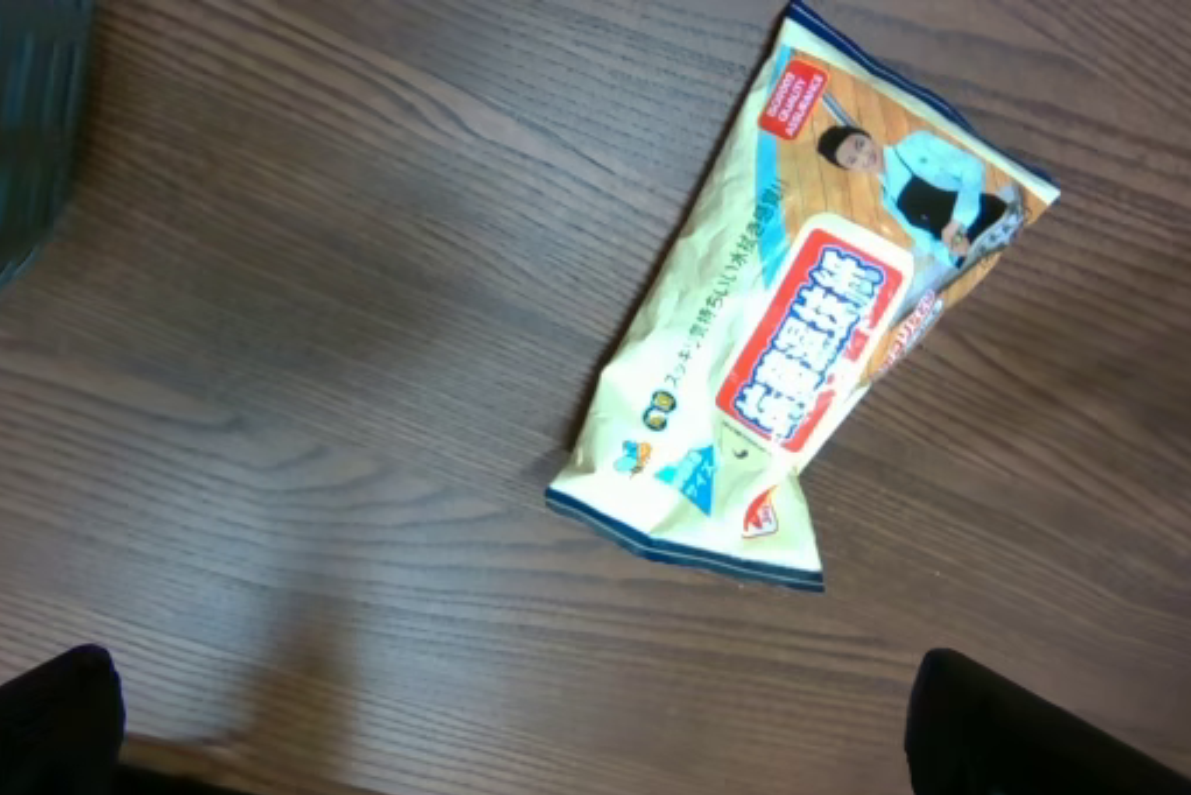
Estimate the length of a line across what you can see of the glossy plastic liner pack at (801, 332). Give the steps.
True size ≈ 22.7 cm
Opposite edges: (679, 564), (928, 92)
Size in pixels = √((928 − 679)² + (564 − 92)²) = 534 px
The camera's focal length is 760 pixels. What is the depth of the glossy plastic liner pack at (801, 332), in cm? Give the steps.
Depth = focal length × true size / size in pixels = 760 × 22.7 / 534 = 32.3 cm
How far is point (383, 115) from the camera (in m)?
0.300
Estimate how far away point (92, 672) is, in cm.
9.0
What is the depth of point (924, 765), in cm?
8.7
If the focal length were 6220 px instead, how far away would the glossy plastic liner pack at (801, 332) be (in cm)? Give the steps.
Depth = focal length × true size / size in pixels = 6220 × 22.7 / 534 = 264.4 cm
